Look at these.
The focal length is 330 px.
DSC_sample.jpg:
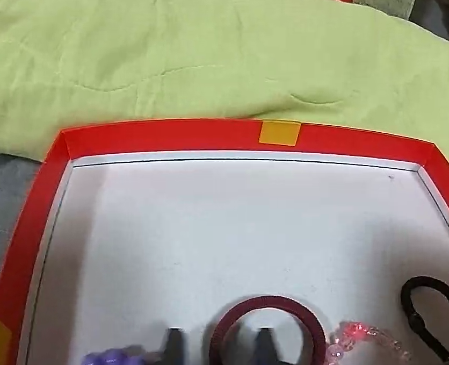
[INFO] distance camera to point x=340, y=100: 0.227m
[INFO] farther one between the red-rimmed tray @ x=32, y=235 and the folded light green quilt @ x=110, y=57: the folded light green quilt
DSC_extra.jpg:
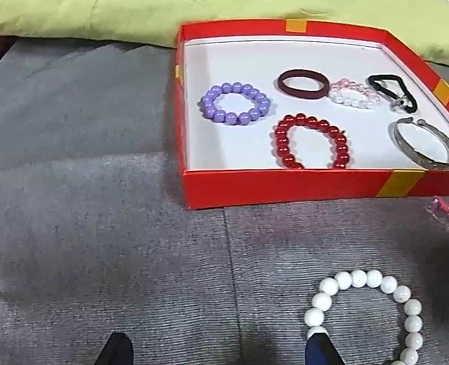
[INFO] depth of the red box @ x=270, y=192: 0.192m
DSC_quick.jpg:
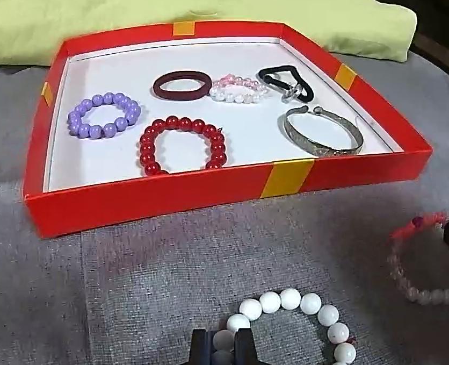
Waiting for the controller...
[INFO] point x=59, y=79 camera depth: 0.274m
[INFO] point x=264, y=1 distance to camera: 0.411m
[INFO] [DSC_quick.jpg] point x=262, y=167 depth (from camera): 0.167m
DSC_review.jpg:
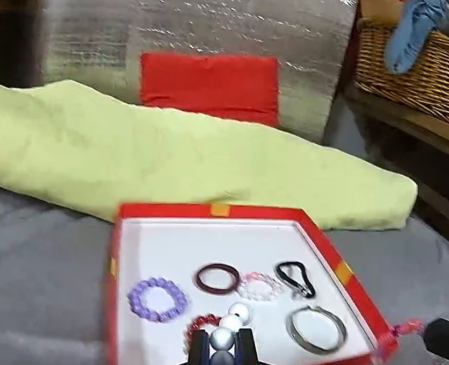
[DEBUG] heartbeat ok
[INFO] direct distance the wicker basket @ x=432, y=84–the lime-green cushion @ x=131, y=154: 0.704m
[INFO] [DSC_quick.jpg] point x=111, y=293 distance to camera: 0.135m
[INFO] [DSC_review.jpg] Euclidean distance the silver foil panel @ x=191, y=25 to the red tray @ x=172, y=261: 0.794m
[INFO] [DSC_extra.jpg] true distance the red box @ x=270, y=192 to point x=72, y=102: 0.220m
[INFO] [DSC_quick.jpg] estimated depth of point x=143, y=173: 0.191m
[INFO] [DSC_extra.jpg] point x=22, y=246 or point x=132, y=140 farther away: point x=132, y=140
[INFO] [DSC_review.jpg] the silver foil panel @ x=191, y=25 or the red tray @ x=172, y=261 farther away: the silver foil panel
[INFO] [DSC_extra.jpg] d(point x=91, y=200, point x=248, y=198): 0.101m
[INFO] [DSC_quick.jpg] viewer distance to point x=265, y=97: 0.275m
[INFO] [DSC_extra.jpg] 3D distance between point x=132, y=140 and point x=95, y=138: 0.033m
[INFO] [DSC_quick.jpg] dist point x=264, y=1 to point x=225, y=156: 0.325m
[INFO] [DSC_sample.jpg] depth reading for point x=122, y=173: 0.193m
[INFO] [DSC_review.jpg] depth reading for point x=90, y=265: 0.338m
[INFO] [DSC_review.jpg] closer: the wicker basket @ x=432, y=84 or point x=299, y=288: point x=299, y=288
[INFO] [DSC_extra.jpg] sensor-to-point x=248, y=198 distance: 0.195m
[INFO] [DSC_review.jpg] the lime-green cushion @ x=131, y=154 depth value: 0.448m
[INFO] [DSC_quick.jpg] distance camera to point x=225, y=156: 0.200m
